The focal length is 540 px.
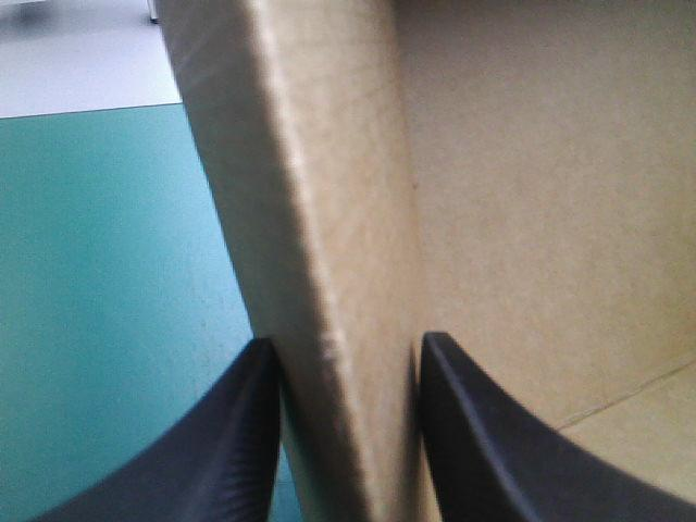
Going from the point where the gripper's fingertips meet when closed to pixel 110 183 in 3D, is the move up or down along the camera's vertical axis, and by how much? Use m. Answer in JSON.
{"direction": "up", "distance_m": 0.079}

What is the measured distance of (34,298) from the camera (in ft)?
1.438

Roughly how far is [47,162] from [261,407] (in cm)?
49.8

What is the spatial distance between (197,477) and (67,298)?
427mm

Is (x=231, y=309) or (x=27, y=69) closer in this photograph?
(x=231, y=309)

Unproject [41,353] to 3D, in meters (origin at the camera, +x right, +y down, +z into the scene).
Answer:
(-0.231, 0.092, 0.416)

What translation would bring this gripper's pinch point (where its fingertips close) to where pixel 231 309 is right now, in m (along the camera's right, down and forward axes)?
(-0.096, 0.032, 0.331)

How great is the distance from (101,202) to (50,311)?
108 millimetres

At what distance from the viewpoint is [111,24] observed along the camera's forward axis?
1.981 ft

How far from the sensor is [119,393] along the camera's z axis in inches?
16.03

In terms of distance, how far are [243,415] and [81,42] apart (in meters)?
0.611

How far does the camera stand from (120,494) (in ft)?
0.213

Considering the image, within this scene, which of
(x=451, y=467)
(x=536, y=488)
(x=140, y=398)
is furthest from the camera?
(x=140, y=398)

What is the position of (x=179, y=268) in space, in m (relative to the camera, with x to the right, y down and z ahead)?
(-0.141, 0.029, 0.466)

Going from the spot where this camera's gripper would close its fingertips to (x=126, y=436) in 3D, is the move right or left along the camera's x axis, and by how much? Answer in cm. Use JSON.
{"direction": "left", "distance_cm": 15.8}

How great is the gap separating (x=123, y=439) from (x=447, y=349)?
0.358m

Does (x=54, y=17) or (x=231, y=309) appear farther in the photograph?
(x=54, y=17)

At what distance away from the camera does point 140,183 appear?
0.507 meters

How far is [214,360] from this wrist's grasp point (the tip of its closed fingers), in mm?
331

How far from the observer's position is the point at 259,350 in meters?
0.108

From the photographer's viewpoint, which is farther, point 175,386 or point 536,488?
point 175,386

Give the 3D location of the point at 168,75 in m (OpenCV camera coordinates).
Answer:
(-0.185, -0.168, 0.572)

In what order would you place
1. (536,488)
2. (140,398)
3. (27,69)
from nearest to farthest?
(536,488) < (140,398) < (27,69)

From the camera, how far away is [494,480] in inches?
2.66

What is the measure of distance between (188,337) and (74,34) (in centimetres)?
37.7

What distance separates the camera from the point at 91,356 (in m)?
0.419

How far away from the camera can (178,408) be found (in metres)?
0.405
